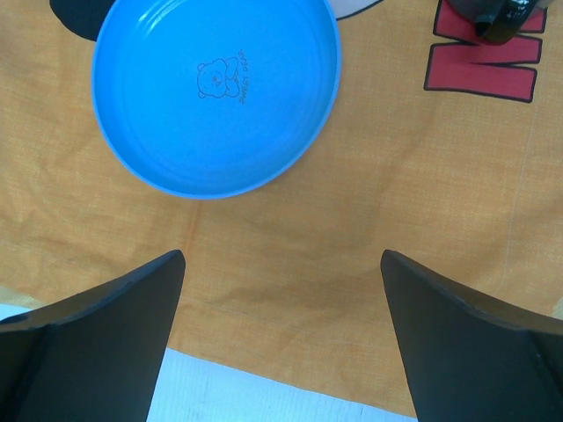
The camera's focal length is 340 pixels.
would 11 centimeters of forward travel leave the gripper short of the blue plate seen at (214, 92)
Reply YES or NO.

YES

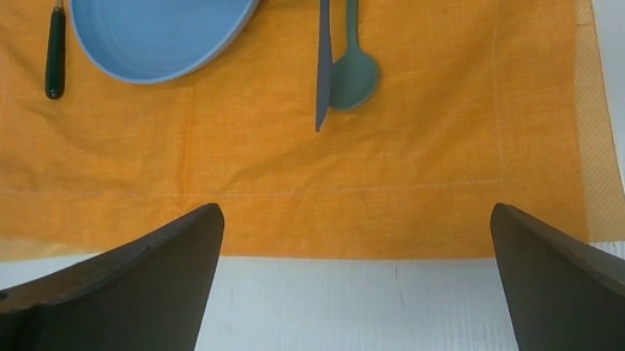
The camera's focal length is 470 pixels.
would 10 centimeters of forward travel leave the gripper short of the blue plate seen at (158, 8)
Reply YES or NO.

YES

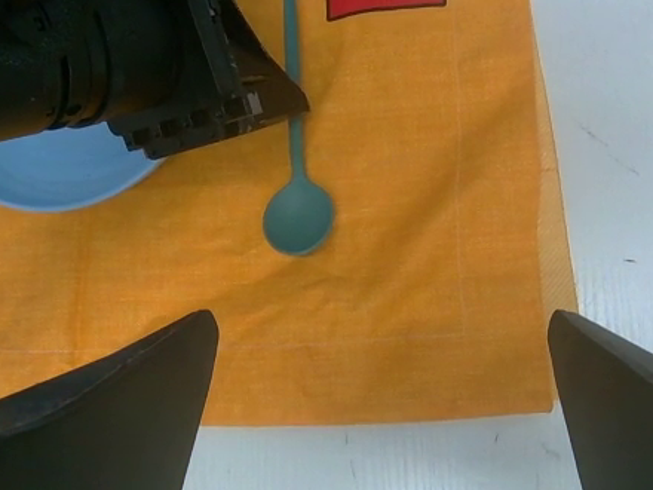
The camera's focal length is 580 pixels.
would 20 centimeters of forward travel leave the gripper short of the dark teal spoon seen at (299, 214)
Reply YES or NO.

NO

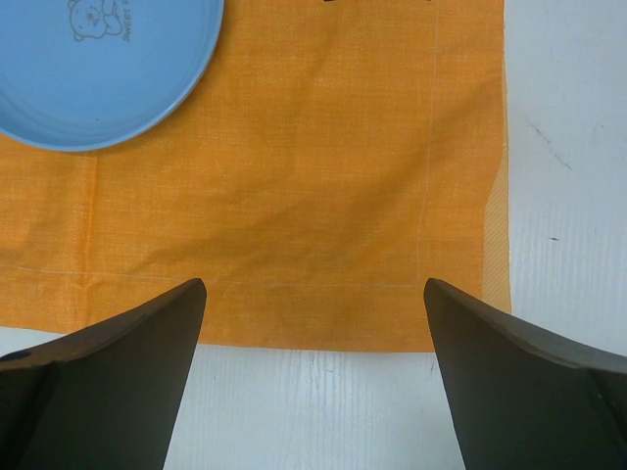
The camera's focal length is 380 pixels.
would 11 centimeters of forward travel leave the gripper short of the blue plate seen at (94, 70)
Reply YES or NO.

YES

